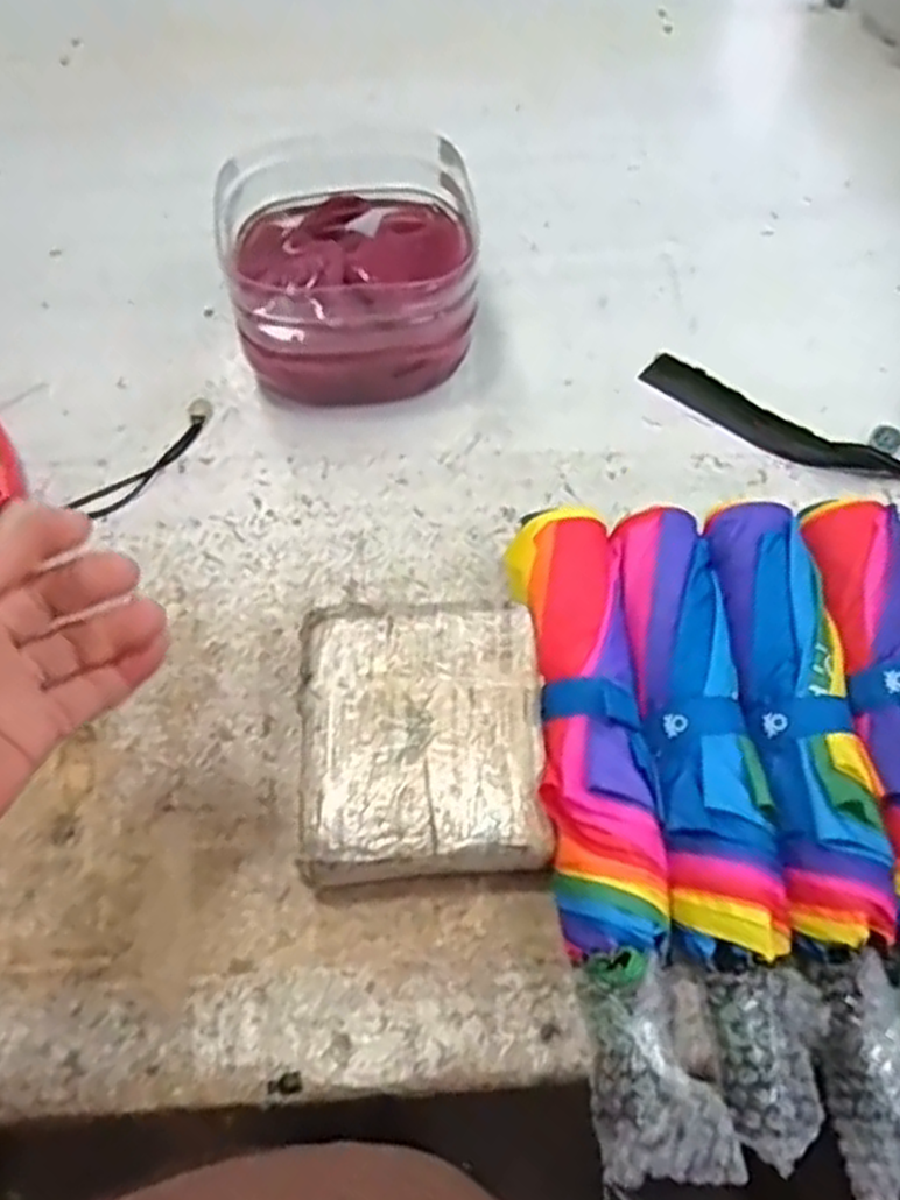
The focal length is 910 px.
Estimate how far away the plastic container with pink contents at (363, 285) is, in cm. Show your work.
Edges: (346, 132), (346, 405)
Physical size: about 17.6 cm
Size in pixels = 405 - 132 = 273 px
Depth = focal length * physical size / size in pixels = 910 * 17.6 / 273 = 58.7 cm
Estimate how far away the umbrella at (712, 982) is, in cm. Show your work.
Edges: (682, 509), (712, 1186)
Physical size: about 33.5 cm
Size in pixels = sqrt((712 - 682)^2 + (1186 - 509)^2) = 678 px
Depth = focal length * physical size / size in pixels = 910 * 33.5 / 678 = 45.0 cm
